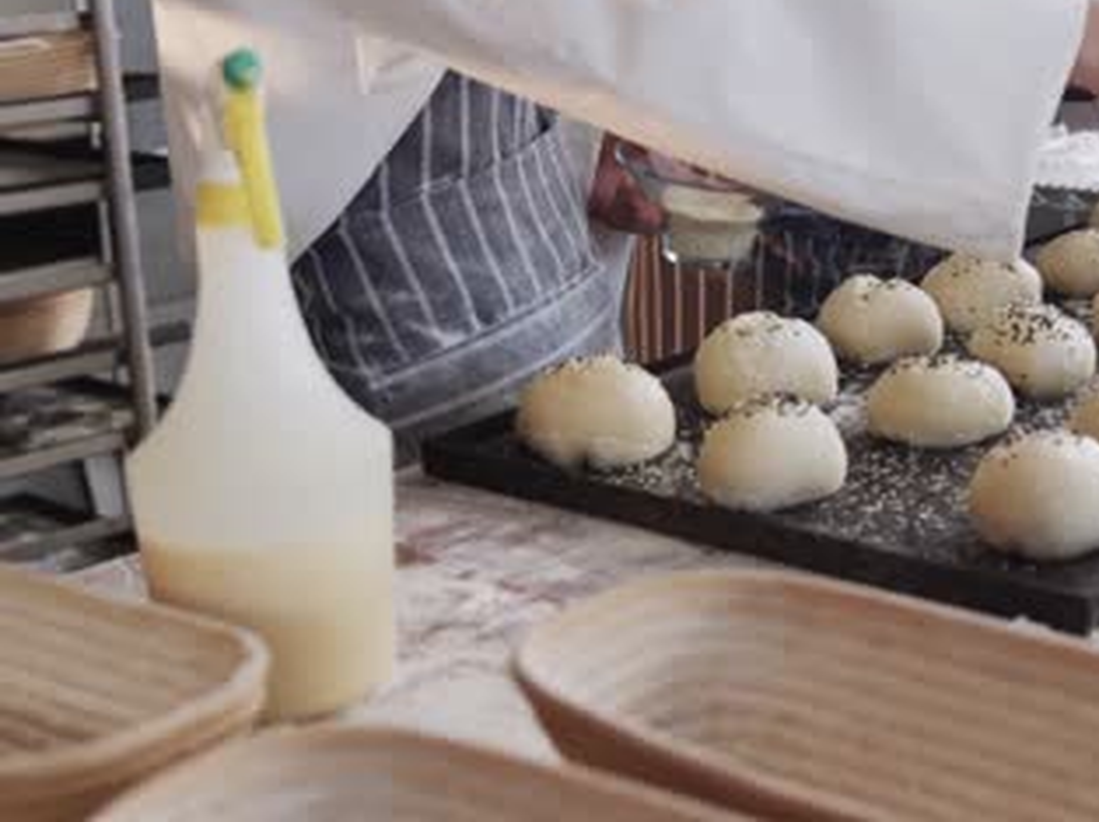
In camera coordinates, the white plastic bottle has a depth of 4.2 feet.
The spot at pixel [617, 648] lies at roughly 4.0 feet from the camera.
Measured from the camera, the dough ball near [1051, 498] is 4.7 feet away.
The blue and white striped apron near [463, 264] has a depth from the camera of 6.3 feet.
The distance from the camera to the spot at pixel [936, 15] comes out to 5.5 feet.
